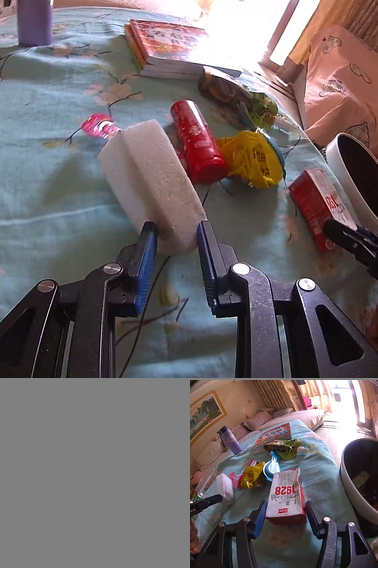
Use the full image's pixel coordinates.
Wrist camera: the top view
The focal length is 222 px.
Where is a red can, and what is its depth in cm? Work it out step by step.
Location: (198, 143)
Edge pixels: (182, 147), (212, 135)
Apparent size = sqrt((212 - 182)^2 + (147 - 135)^2) = 32 px
Physical size: about 2.9 cm
Depth = focal length * physical size / apparent size = 222 * 2.9 / 32 = 20.1 cm
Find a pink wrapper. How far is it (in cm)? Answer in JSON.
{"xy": [97, 124], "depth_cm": 17.7}
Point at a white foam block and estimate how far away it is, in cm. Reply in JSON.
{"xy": [149, 169], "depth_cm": 12.9}
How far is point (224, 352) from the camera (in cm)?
11.2
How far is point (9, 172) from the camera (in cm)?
14.8
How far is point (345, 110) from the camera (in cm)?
90.5
